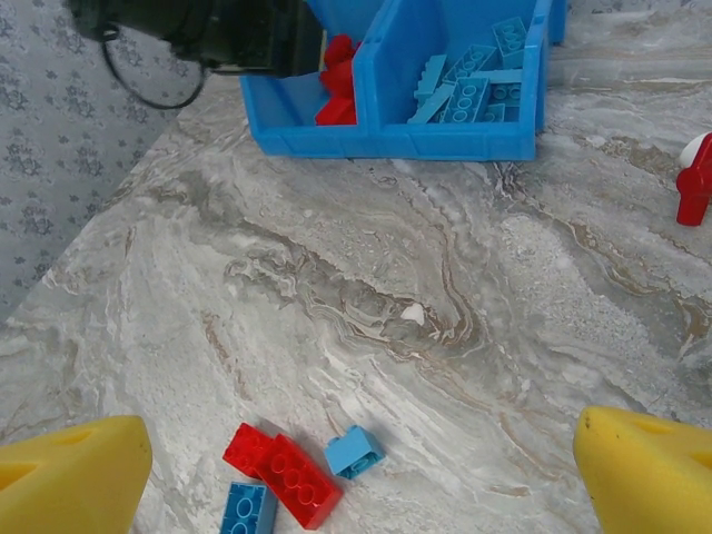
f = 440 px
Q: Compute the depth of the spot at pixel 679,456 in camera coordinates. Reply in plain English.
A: Relative to the camera, the spot at pixel 679,456 sits at a depth of 6.8 cm.
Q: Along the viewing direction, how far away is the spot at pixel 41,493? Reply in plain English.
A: In this image, the depth of the spot at pixel 41,493 is roughly 6.4 cm.
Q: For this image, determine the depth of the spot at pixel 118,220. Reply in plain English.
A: Judging by eye, the spot at pixel 118,220 is 60.5 cm from the camera.
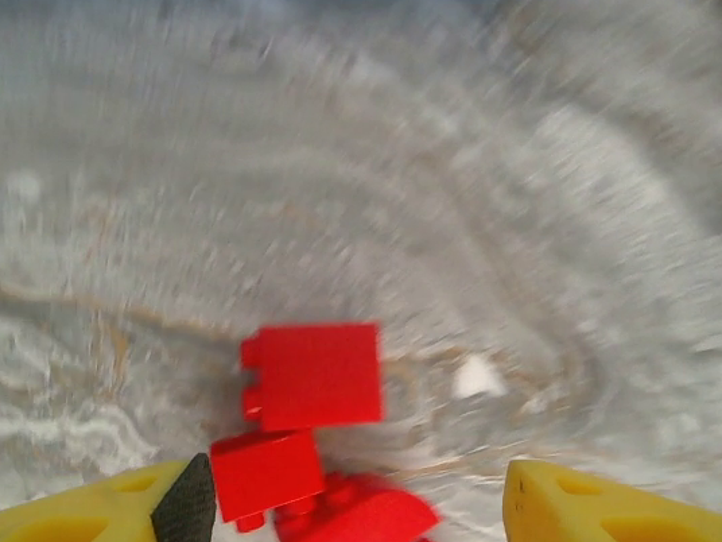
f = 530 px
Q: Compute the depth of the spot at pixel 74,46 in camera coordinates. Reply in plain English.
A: Relative to the camera, the spot at pixel 74,46 sits at a depth of 19.1 cm.
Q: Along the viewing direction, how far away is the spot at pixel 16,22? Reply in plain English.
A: In this image, the depth of the spot at pixel 16,22 is roughly 18.7 cm.
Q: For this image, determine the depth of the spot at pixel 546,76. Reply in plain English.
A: Judging by eye, the spot at pixel 546,76 is 24.5 cm from the camera.
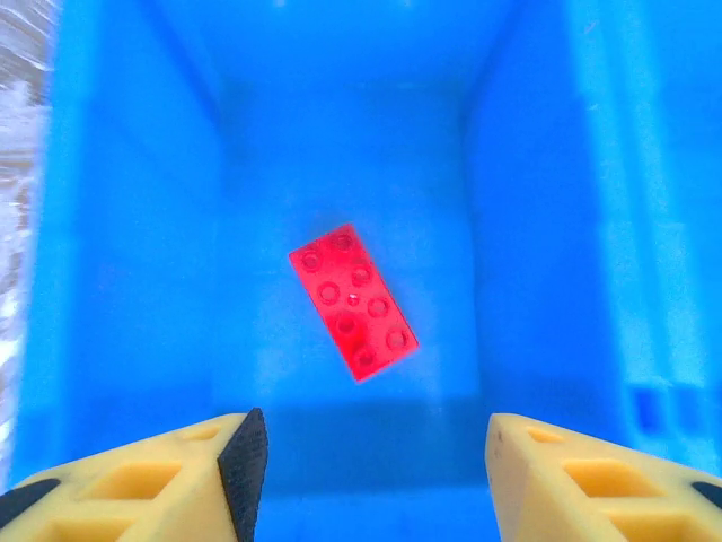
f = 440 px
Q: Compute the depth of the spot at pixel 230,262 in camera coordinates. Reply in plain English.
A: Relative to the camera, the spot at pixel 230,262 sits at a depth of 21.6 cm.
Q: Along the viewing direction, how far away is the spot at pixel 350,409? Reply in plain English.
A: In this image, the depth of the spot at pixel 350,409 is roughly 20.6 cm.
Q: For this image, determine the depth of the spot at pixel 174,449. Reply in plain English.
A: Judging by eye, the spot at pixel 174,449 is 7.2 cm from the camera.
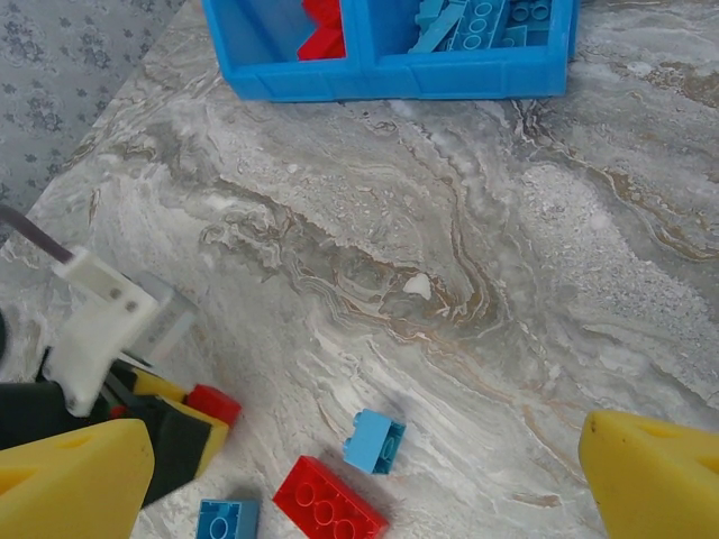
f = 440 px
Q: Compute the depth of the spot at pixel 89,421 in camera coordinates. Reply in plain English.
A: Relative to the camera, the spot at pixel 89,421 sits at a depth of 21.8 cm.
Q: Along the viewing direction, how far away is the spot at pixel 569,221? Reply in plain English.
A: In this image, the depth of the spot at pixel 569,221 is roughly 29.7 cm.
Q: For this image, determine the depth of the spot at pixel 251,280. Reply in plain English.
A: Judging by eye, the spot at pixel 251,280 is 37.4 cm from the camera.
